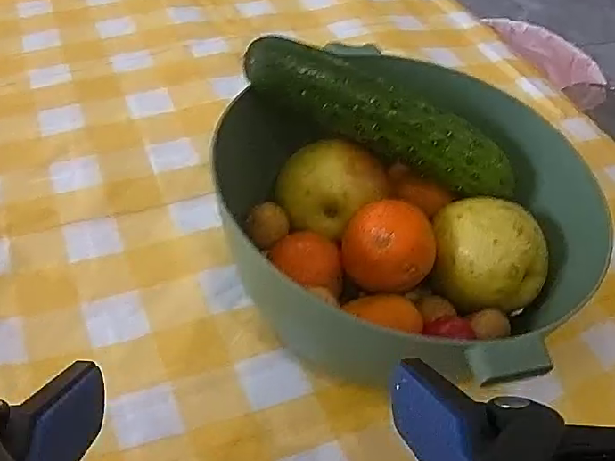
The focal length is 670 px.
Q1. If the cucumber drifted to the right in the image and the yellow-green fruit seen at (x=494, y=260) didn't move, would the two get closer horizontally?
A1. yes

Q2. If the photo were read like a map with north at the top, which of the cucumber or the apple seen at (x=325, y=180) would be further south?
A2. the apple

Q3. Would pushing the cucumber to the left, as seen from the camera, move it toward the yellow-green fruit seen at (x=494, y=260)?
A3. no

